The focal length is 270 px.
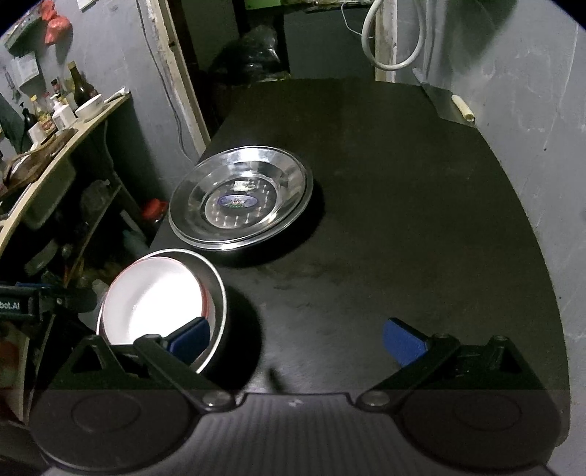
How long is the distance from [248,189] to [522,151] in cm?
38.9

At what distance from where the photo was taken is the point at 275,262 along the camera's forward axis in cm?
26.8

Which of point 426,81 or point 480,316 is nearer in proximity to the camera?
point 480,316

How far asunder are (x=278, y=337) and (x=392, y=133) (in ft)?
1.150

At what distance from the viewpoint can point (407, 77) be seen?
676mm

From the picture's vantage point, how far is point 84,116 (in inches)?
26.16

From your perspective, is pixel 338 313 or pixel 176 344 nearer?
pixel 176 344

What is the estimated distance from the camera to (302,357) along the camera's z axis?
0.695ft

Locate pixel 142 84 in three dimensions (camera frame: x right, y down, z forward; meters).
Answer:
(-0.594, -0.642, 0.752)

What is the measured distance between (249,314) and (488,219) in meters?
0.294

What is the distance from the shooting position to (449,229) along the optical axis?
269 millimetres

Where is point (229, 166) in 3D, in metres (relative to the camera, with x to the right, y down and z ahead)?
(-0.089, -0.111, 0.328)

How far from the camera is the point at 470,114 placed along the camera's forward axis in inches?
15.50

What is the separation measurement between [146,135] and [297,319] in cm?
112.8

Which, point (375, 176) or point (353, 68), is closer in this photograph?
point (375, 176)

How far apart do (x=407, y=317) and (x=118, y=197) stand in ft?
4.368

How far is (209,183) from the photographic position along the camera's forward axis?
0.319 meters

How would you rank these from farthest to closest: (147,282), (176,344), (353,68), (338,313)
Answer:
(353,68) → (338,313) → (147,282) → (176,344)

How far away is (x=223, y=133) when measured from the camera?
1.414 ft

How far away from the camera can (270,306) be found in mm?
241

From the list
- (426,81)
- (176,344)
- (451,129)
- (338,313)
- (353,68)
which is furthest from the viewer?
(353,68)

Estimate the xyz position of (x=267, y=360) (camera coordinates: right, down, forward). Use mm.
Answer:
(-26, 89, 213)

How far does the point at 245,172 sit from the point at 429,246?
0.235 meters
